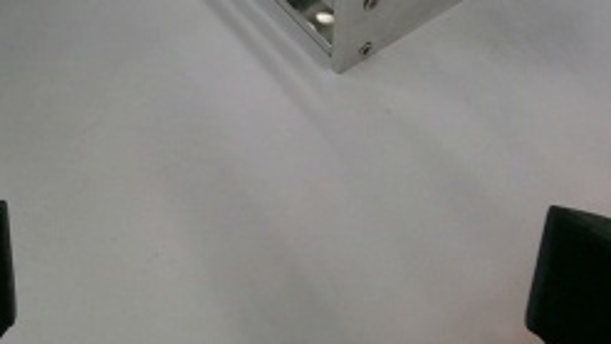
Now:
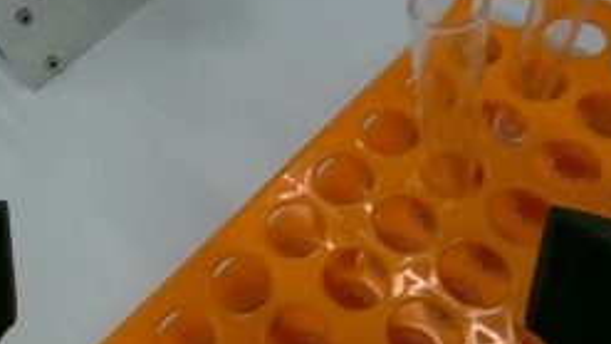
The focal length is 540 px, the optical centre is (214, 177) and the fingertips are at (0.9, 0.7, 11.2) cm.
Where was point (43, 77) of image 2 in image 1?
[351, 62]
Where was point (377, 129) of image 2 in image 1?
out of view
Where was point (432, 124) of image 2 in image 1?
out of view
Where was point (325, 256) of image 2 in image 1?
out of view
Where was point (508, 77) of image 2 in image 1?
out of view
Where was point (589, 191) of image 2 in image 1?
out of view
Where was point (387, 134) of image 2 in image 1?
out of view
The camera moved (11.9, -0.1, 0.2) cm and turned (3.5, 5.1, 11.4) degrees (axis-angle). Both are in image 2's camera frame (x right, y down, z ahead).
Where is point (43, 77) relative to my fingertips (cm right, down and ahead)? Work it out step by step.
Match in image 1: (351, 62)
Lens distortion: small
Without the rotation = (351, 62) rotated by (-3.5, -5.1, -11.4) degrees = (278, 78)
Shift in x = 278 − 43 = 235 px
Pixels from centre = 278 − 214 = 64 px
Depth = (focal length × move right − pixels from centre × move ahead) ÷ shift = (540 × 11.9 − 64 × 0.2) ÷ 235 = (6426 − 12.8) ÷ 235 = 6413.2 ÷ 235 = 27.3 cm
Right of the camera = (x − centre x) × depth ÷ focal length = (43 − 214) × 27.3 ÷ 540 = -8.6 cm
Down from the camera = (y − centre y) × depth ÷ focal length = (77 − 177) × 27.3 ÷ 540 = -5.1 cm
Offset = (right, down, depth) − fingertips = (-8.6, -5.1, 27.3) − (0.9, 0.7, 11.2) = (-9.5, -5.8, 16.1) cm
Would closing now pinch that exact spot? no
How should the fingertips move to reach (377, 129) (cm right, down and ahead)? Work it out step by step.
Match in image 1: out of view, so can't triangulate
Depth ≈ 17.3 cm
Right of the camera = (x − centre x) × depth ÷ focal length = (377 − 214) × 17.3 ÷ 540 = 5.2 cm
Down from the camera = (y − centre y) × depth ÷ focal length = (129 − 177) × 17.3 ÷ 540 = -1.5 cm
Offset = (right, down, depth) − fingertips = (5.2, -1.5, 17.3) − (0.9, 0.7, 11.2) = (4.3, -2.2, 6.1) cm
Would closing now pinch that exact spot? no
